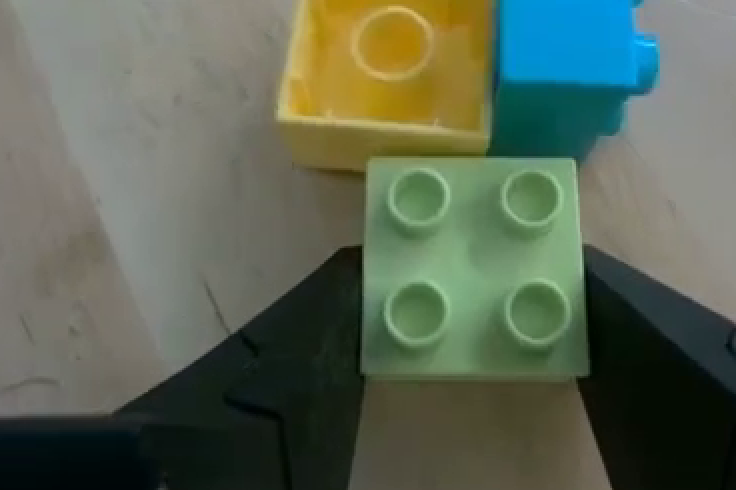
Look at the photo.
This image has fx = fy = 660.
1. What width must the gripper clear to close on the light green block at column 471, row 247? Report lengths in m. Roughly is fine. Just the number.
0.03
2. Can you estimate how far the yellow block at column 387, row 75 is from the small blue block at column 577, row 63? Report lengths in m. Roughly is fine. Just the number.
0.03
